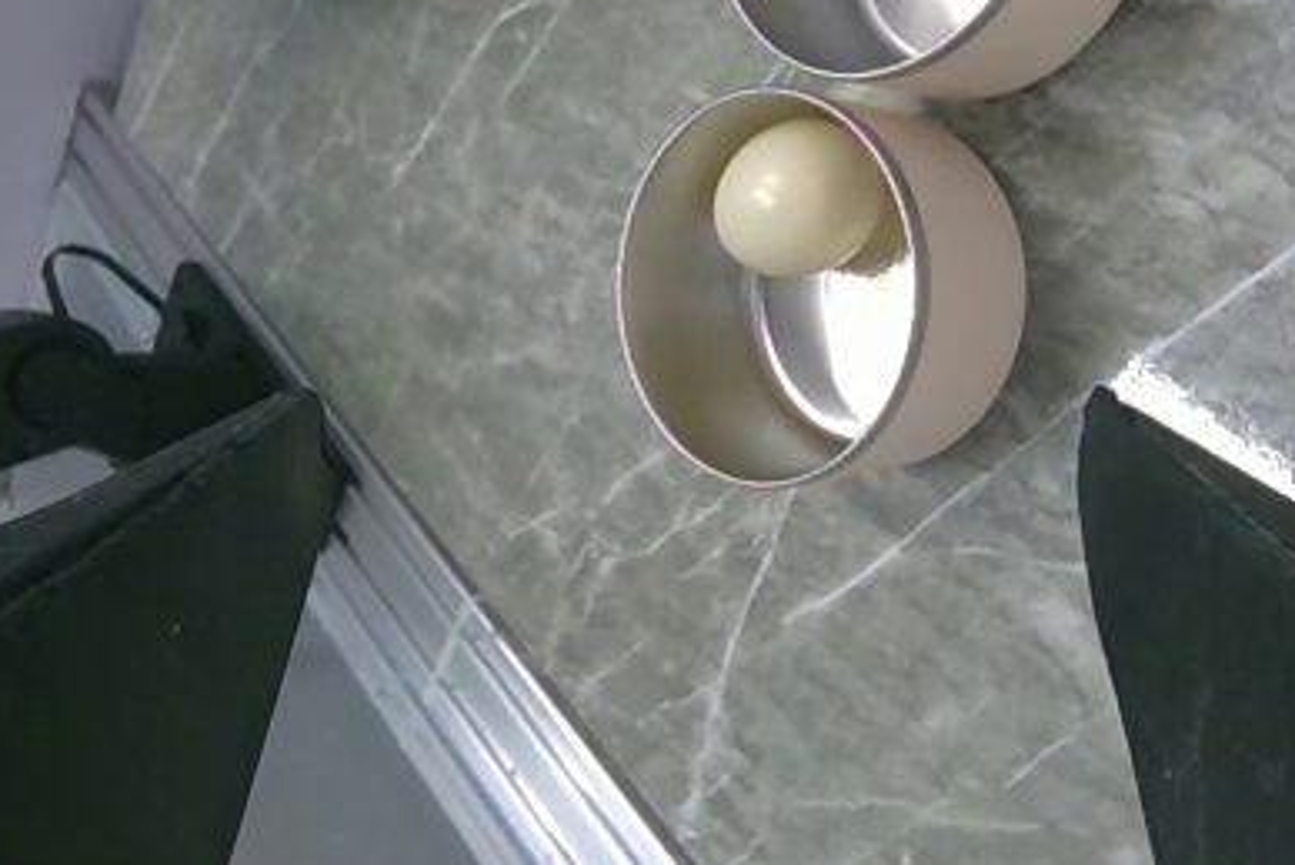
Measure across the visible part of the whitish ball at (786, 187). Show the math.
Physical size: about 4.9 cm
Endpoints: (743, 144), (854, 255)
Size in pixels = sqrt((854 - 743)^2 + (255 - 144)^2) = 157 px
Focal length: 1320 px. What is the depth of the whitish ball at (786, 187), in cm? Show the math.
Distance from the camera = focal length * physical size / size in pixels = 1320 * 4.9 / 157 = 41.2 cm
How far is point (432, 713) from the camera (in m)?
0.59
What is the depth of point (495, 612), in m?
0.56
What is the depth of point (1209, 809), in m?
0.10
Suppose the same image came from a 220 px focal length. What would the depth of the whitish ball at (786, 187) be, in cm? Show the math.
Distance from the camera = focal length * physical size / size in pixels = 220 * 4.9 / 157 = 6.9 cm
